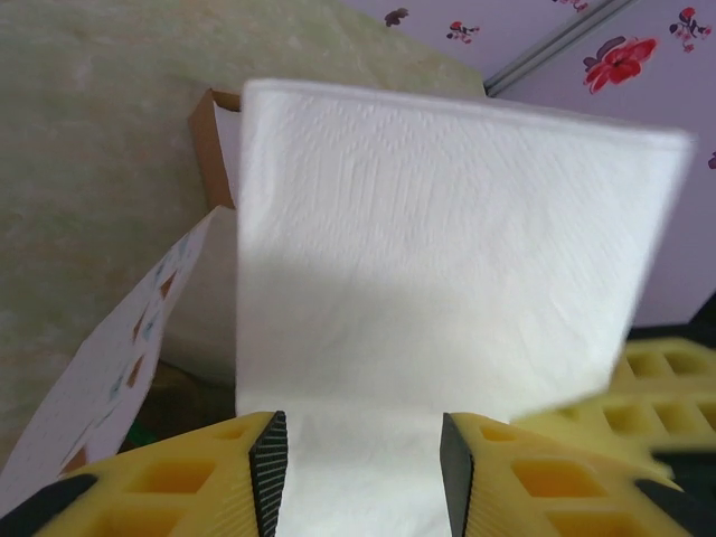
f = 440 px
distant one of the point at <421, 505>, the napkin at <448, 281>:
The point at <421, 505>
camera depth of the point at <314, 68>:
23 in
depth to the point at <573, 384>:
5 in
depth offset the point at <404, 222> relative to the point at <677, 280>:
-23 in
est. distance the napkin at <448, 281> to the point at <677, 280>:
30 in
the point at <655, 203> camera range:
4 in
